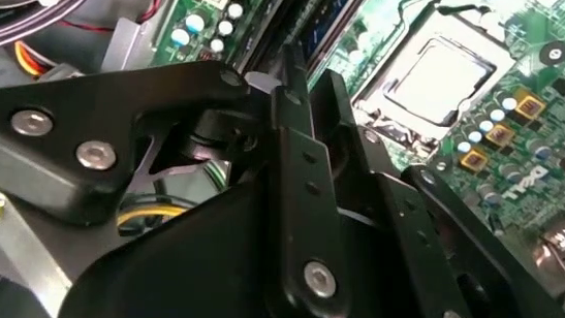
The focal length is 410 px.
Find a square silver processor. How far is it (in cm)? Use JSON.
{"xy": [447, 63], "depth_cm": 18.0}
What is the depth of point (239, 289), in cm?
6.3
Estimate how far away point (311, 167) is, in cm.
8.8
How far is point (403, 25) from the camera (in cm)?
17.6
